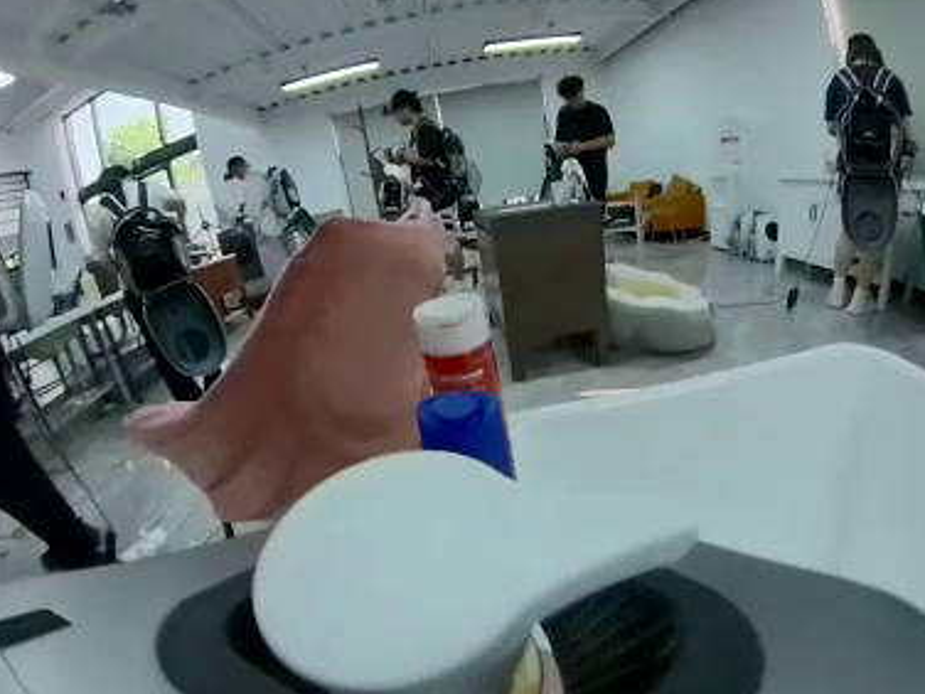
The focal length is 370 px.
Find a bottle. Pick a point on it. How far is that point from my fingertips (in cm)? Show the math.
Where the fingertips would meet: pixel (435, 504), depth: about 10.7 cm
Bottle: pixel (453, 323), depth: about 27.4 cm
Ahead = object depth - fingertip depth = 27.4 - 10.7 = 16.7 cm
Right of the fingertips: about 0.4 cm
Down from the fingertips: about -5.8 cm
Distance = sqrt(ahead^2 + right^2 + down^2) = sqrt(16.7^2 + 0.4^2 + (-5.8)^2) = 17.7 cm
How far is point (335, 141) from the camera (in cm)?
443.5
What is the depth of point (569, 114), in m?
2.786
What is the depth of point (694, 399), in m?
0.411
